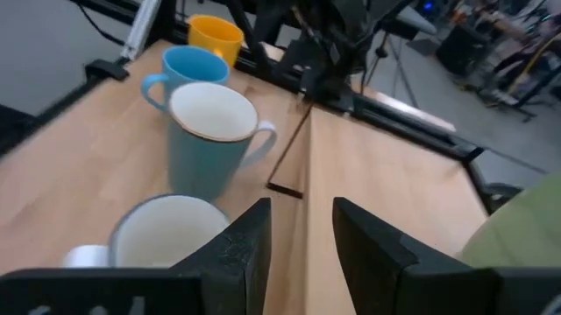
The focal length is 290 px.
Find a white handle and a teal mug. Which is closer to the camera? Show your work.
White handle: at (88, 256), depth ~ 18.1 cm
Teal mug: at (215, 125), depth ~ 28.0 cm
Comparison: 18.1 < 28.0
Closer: white handle
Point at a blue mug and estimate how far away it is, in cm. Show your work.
Location: (191, 65)
Endpoints: (141, 90), (218, 57)
Span in pixels = sqrt((218 - 141)**2 + (90 - 57)**2) = 84 px
Real span ~ 11.7 cm
Distance = focal length * real span / span in pixels = 290 * 11.7 / 84 = 40.4 cm
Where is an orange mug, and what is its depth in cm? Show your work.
Location: (223, 31)
Endpoints: (189, 21), (238, 49)
Span in pixels = sqrt((238 - 189)**2 + (49 - 21)**2) = 56 px
Real span ~ 8.9 cm
Distance = focal length * real span / span in pixels = 290 * 8.9 / 56 = 46.1 cm
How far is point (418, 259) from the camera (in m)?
0.06
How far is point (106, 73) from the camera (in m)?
0.44
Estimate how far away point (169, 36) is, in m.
0.57
